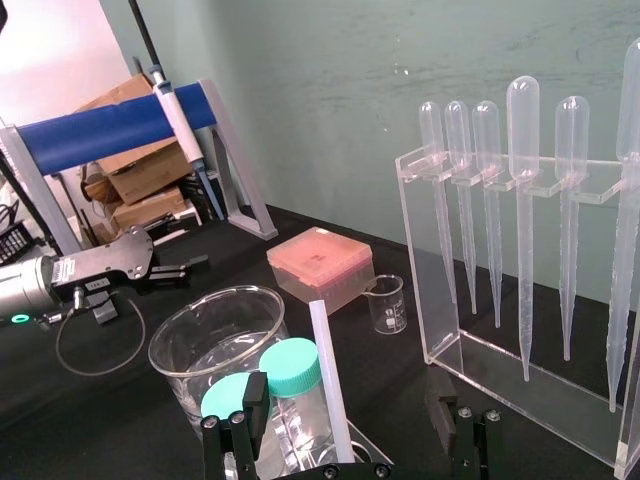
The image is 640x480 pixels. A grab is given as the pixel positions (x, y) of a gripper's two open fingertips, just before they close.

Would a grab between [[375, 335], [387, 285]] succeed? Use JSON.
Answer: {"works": true}

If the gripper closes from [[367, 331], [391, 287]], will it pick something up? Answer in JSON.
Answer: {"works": true}

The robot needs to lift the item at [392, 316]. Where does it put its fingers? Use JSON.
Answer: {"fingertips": [[358, 313], [417, 303]]}

